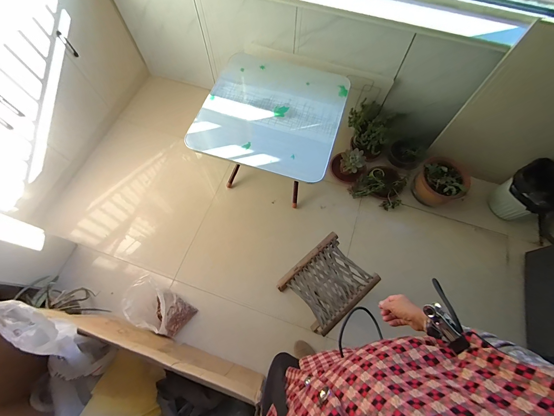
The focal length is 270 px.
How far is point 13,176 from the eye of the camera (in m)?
1.29

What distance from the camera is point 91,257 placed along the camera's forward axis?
149.2cm

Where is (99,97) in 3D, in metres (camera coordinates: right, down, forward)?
(-1.073, -0.667, 1.605)

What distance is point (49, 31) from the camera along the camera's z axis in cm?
125.0

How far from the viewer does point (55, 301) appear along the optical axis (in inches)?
46.82

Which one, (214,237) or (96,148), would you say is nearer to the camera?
(214,237)

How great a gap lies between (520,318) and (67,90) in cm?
269.9

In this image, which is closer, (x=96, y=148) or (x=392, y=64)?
(x=392, y=64)

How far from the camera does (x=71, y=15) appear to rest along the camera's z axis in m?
1.32

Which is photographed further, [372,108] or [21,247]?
[372,108]

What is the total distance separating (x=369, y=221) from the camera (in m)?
1.56

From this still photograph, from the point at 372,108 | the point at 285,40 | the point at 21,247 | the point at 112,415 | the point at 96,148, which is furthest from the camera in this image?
the point at 96,148

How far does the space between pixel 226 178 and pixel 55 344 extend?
42.79 inches

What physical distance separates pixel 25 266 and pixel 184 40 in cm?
146.3

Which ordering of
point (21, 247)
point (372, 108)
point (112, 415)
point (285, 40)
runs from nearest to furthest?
1. point (112, 415)
2. point (21, 247)
3. point (285, 40)
4. point (372, 108)

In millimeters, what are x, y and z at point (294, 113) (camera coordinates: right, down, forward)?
(77, -427, 1199)

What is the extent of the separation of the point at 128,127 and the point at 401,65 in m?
1.79

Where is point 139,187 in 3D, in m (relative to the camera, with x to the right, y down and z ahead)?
(-1.172, -0.177, 2.257)

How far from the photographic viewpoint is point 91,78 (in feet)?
4.99

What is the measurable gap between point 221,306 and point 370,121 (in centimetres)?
134.3

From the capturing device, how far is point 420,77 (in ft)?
4.42

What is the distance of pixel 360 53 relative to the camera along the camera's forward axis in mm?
1316

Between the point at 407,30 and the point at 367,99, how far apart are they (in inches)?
15.33
